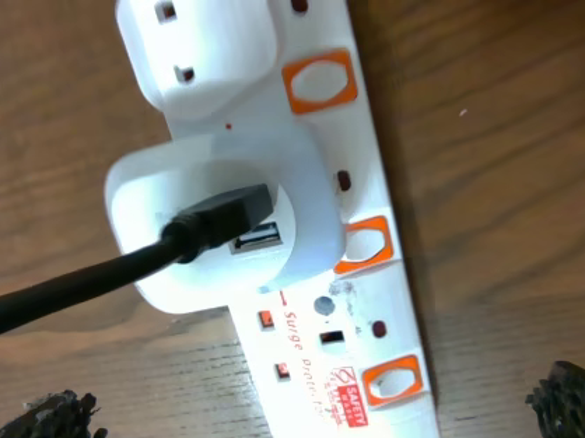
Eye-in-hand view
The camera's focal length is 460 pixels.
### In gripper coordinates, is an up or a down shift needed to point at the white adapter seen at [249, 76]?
It's up.

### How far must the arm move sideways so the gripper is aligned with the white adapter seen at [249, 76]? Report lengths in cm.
1.5cm to the left, approximately.

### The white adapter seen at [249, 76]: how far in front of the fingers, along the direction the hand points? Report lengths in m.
0.075m along the approach axis.

